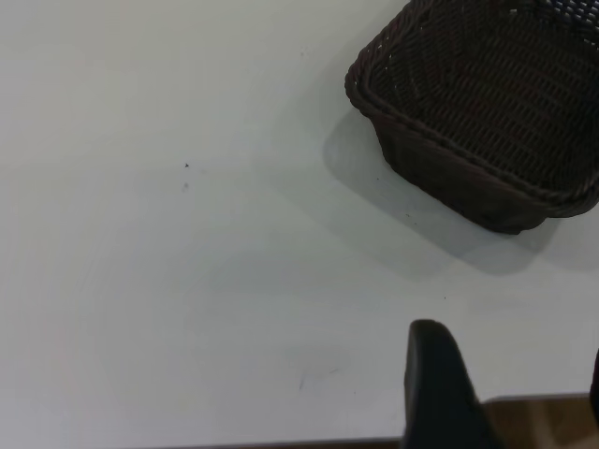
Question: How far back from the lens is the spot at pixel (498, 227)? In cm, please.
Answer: Approx. 46.5 cm.

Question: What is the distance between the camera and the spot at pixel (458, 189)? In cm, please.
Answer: Approx. 44.7 cm.

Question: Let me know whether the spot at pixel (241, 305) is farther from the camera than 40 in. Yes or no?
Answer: No.

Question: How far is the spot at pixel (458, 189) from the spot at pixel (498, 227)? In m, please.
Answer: Approx. 0.051 m.

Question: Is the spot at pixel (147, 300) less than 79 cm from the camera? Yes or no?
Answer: Yes.

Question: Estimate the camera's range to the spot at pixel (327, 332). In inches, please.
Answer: Approx. 17.0 in.

